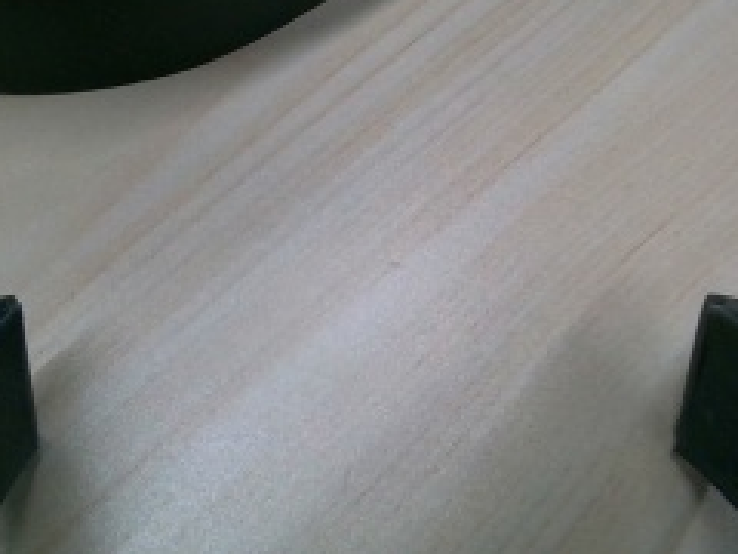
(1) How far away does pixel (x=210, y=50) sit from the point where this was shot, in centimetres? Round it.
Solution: 13 centimetres.
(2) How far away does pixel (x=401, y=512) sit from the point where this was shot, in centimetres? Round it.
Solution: 10 centimetres.
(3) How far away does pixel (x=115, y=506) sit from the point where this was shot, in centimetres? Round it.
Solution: 9 centimetres.
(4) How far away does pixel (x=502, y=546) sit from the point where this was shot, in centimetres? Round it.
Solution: 10 centimetres.
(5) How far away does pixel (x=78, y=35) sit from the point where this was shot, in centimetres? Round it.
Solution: 11 centimetres.
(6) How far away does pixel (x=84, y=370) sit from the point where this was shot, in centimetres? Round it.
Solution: 10 centimetres.
